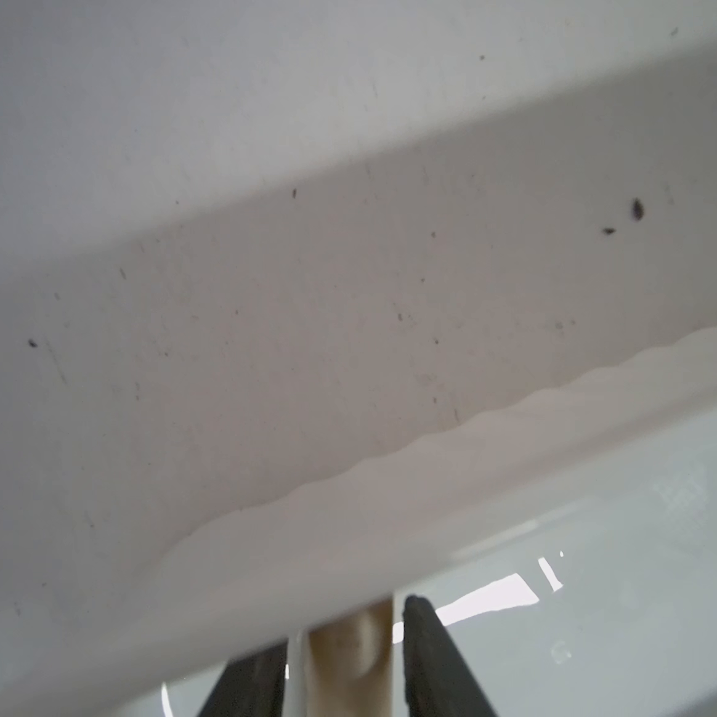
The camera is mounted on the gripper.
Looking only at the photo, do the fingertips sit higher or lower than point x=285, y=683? The fingertips are higher in the photo.
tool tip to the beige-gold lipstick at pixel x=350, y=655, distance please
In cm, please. Something like 1.0 cm.
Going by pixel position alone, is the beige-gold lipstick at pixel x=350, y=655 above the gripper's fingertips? No.
